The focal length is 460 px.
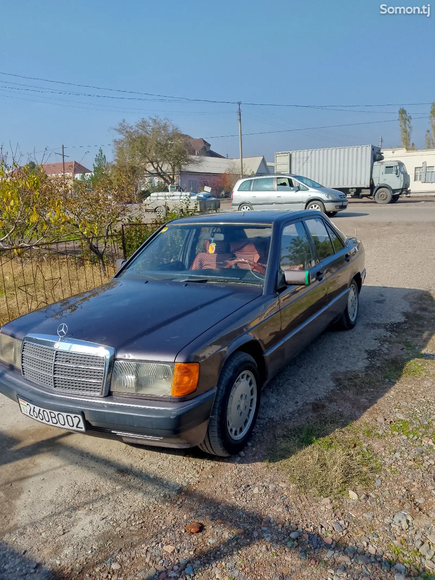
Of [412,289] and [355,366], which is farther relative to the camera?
[412,289]

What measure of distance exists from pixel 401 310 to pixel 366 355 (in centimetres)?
197

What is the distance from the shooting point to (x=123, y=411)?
2.75 meters

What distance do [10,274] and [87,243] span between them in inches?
71.2

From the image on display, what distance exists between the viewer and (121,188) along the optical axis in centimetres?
933

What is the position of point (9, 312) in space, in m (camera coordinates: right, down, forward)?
(-3.01, 0.33, 6.67)

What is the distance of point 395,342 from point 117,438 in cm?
369

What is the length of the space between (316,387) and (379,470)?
1.29 m

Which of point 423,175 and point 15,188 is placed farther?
point 423,175

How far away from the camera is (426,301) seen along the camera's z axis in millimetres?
7105

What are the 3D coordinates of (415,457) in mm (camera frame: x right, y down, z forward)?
(1362, 1155, 3180)

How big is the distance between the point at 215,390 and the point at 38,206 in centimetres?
663

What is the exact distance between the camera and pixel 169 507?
2.80 metres

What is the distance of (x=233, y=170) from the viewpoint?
194 ft

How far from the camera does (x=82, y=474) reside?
10.3ft

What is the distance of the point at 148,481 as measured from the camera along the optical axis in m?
3.07

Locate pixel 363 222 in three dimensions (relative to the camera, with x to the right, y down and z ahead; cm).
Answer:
(515, -238, 1634)

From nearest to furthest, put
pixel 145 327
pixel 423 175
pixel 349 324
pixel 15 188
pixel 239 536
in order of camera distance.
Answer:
pixel 239 536 < pixel 145 327 < pixel 349 324 < pixel 15 188 < pixel 423 175

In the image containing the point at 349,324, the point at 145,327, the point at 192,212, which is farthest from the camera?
the point at 192,212

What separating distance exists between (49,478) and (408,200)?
28.2m

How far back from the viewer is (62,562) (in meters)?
2.42

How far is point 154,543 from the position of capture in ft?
8.27

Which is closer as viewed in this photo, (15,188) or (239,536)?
(239,536)
